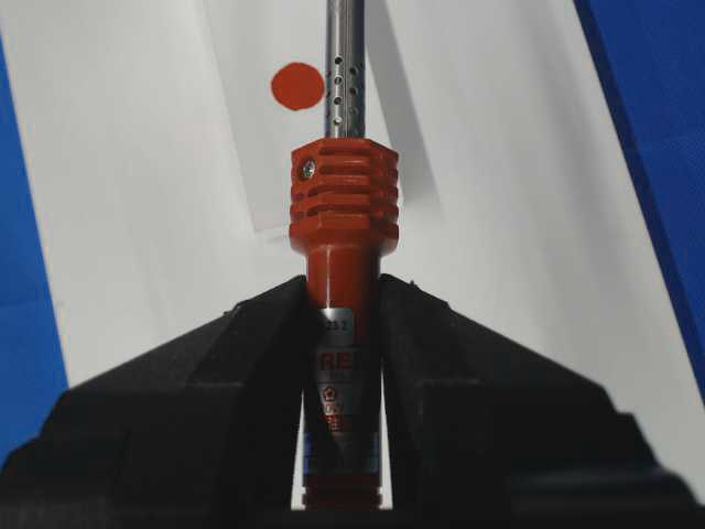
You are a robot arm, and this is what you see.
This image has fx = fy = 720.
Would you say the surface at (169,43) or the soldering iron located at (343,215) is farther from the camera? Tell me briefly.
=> The surface at (169,43) is more distant.
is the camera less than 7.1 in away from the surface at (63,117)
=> No.
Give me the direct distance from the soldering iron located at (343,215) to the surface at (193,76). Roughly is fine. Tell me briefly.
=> Roughly 6 in.
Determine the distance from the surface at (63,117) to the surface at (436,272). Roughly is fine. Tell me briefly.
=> Roughly 6 in.
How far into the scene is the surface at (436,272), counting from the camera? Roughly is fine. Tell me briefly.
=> It's about 10 in away.
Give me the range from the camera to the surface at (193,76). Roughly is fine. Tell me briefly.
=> 11 in.
